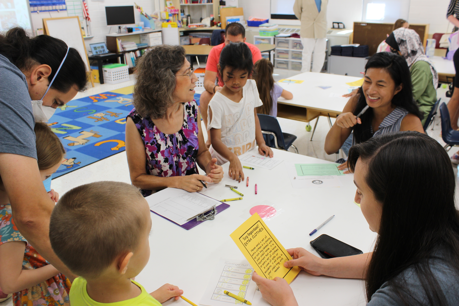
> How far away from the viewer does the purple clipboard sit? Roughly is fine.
~145 cm
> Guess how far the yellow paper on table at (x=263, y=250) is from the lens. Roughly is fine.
~120 cm
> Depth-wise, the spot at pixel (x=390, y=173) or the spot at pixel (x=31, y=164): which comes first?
the spot at pixel (x=390, y=173)
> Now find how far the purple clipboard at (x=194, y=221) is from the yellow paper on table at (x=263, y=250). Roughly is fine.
~33 cm
